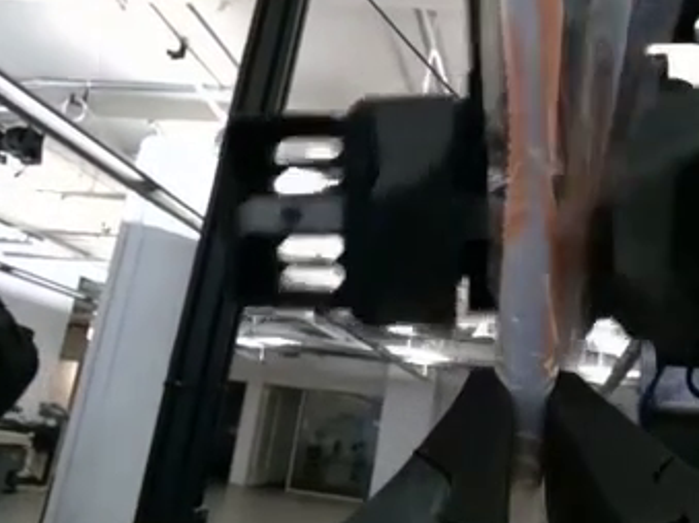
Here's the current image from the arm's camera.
**So how much further back is the point at (108,435) than the point at (664,87), then? No need to be exact.**
3612 mm

**How far is the point at (477,110) from the point at (664,87)? No need to be exact.**
45 mm

**How far into the scene is the point at (673,316), counting from the camera? No need to be exact.**
137 mm

**From the camera's viewpoint, is the point at (351,27) closer in than the point at (489,484)?**
no

**Checking: how far is the point at (530,328) from my camera right now? No need to be exact.**
95 mm

**Is the point at (477,110) less than 300 mm away from where the picture was taken?**
yes

